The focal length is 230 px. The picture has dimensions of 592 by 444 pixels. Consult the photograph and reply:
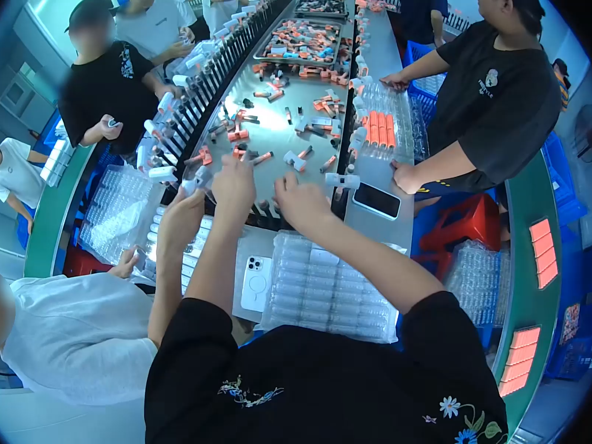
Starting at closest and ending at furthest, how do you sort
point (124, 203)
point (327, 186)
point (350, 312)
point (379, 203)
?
point (327, 186)
point (350, 312)
point (124, 203)
point (379, 203)

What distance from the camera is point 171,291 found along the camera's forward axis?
0.365 meters

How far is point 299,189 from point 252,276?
0.355m

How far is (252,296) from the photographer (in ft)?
2.067

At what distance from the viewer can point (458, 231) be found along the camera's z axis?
3.584ft

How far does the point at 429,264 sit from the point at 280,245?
1081mm

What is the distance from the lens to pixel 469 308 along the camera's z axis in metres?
0.742

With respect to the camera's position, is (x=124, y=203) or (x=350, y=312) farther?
(x=124, y=203)

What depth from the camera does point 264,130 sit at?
0.814 m

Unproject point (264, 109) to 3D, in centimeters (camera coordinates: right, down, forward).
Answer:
(-12.3, -46.5, 85.0)

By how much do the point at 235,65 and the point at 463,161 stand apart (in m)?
1.099

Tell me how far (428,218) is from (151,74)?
2.041m

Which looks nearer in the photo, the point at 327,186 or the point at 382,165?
the point at 327,186

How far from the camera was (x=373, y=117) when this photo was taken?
0.773m

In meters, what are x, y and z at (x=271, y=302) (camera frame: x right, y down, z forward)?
(-0.065, 0.219, 0.589)

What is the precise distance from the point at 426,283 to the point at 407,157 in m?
0.604

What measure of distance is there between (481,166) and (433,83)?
94.6 centimetres

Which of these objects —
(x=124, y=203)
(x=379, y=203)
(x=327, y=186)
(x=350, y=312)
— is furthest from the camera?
(x=379, y=203)

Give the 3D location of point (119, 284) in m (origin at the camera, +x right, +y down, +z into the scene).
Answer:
(-0.466, 0.166, 0.453)

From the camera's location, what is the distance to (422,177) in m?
0.618

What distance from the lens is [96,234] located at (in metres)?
0.594

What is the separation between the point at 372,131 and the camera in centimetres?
75.9

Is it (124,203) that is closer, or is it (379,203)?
(124,203)
